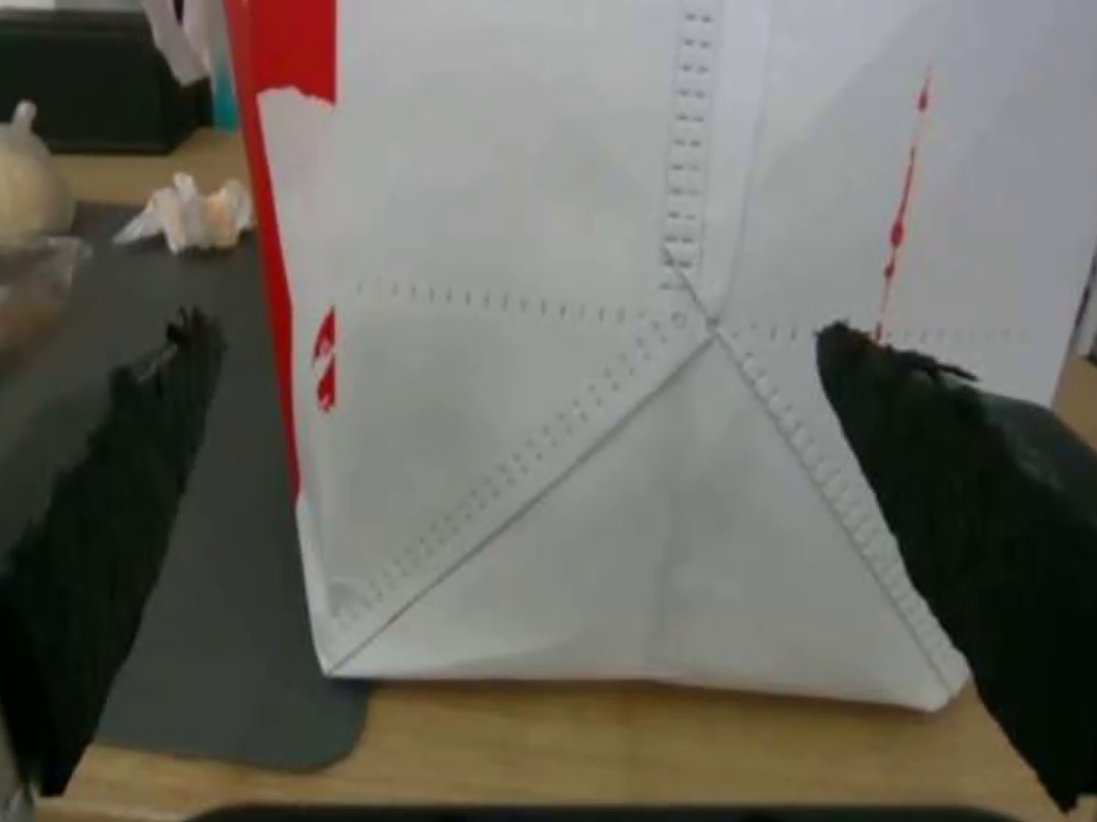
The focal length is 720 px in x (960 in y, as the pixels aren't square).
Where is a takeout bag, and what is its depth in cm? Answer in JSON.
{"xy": [574, 255], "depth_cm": 18.2}
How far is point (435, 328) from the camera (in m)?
0.191
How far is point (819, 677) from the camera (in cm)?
21.1
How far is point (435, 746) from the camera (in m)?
0.212
